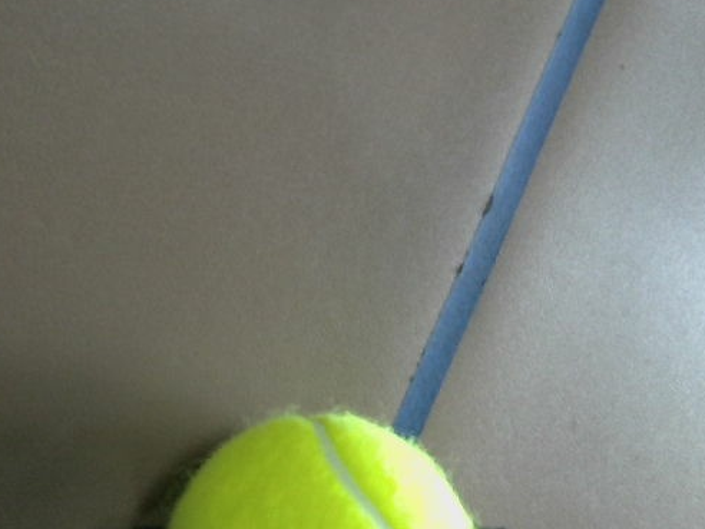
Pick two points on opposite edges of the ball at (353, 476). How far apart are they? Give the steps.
True size ~ 5.5 cm
Edge pixels: (194, 476), (444, 476)
Apparent size = 444 - 194 = 250 px
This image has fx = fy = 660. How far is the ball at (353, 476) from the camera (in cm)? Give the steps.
Distance = focal length * true size / apparent size = 660 * 5.5 / 250 = 14.5 cm
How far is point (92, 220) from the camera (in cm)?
15.6
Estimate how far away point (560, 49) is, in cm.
19.7
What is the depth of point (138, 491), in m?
0.163
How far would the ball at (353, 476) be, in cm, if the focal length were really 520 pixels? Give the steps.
Distance = focal length * true size / apparent size = 520 * 5.5 / 250 = 11.4 cm
